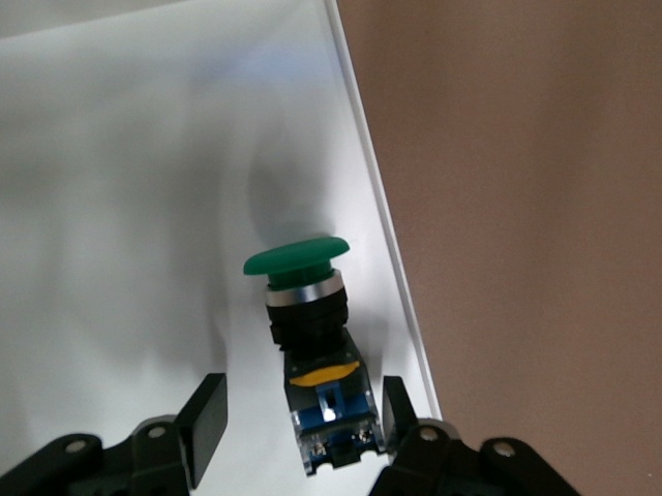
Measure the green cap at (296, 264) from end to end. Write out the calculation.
True size ≈ 3.2 cm
Edge pixels: (258, 274), (344, 253)
Apparent size = sqrt((344 - 258)^2 + (274 - 253)^2) = 89 px
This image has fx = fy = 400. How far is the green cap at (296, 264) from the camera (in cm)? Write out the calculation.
Distance = focal length * true size / apparent size = 400 * 3.2 / 89 = 14.4 cm
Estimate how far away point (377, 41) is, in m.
0.228
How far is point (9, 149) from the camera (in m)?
0.162
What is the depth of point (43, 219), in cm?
16.6
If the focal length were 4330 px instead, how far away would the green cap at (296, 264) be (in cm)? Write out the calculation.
Distance = focal length * true size / apparent size = 4330 * 3.2 / 89 = 155.7 cm
